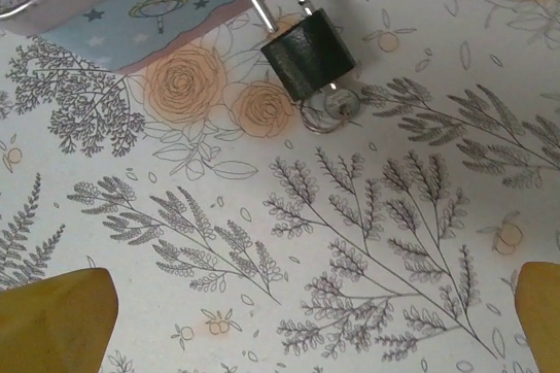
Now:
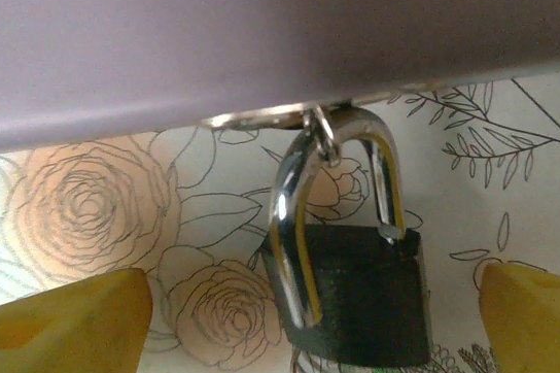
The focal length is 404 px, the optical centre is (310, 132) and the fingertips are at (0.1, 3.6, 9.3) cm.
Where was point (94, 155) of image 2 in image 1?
[176, 57]
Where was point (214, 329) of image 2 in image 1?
[258, 118]
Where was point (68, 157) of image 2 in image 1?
[164, 63]
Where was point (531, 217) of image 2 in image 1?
[397, 6]
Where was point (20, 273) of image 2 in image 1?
[158, 125]
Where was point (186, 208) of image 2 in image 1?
[226, 65]
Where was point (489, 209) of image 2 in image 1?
[374, 10]
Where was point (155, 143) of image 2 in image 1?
[202, 42]
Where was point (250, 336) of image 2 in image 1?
[277, 115]
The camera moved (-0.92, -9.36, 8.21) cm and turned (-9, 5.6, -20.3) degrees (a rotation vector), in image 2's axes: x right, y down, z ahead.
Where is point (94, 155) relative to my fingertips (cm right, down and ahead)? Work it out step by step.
In image 1: (176, 57)
Lens distortion: small
With the camera's turn undone = (176, 57) rotated by (9, -5.6, 20.3) degrees = (173, -68)
Shift in y = -68 − 155 = -223 px
Pixels from centre = -68 − 132 = -200 px
Depth = (focal length × move down − pixels from centre × move ahead) / shift = (404 × (-9.36) − (-200) × 8.21) / (-223) = (-3781.44 − (-1642)) / (-223) = -2139.44 / (-223) = 9.6 cm
Right of the camera = (x − centre x) × depth / focal length = (94 − 310) × 9.6 / 404 = -5.1 cm
Down from the camera = (y − centre y) × depth / focal length = (155 − 132) × 9.6 / 404 = 0.5 cm
From the fingertips = (right, down, depth) − fingertips = (-5.1, 0.5, 9.6) − (0.1, 3.6, 9.3) = (-5.2, -3.1, 0.3) cm
Between the fingers? no
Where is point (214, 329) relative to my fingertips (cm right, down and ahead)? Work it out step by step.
In image 1: (258, 118)
Lens distortion: small
With the camera's turn undone = (258, 118) rotated by (9, -5.6, 20.3) degrees = (236, 29)
Shift in y = 29 − 329 = -300 px
Pixels from centre = 29 − 132 = -103 px
Depth = (focal length × move down − pixels from centre × move ahead) / shift = (404 × (-9.36) − (-103) × 8.21) / (-300) = (-3781.44 − (-845.63)) / (-300) = -2935.81 / (-300) = 9.8 cm
Right of the camera = (x − centre x) × depth / focal length = (214 − 310) × 9.8 / 404 = -2.3 cm
Down from the camera = (y − centre y) × depth / focal length = (329 − 132) × 9.8 / 404 = 4.8 cm
From the fingertips = (right, down, depth) − fingertips = (-2.3, 4.8, 9.8) − (0.1, 3.6, 9.3) = (-2.4, 1.2, 0.5) cm
Between the fingers? maybe
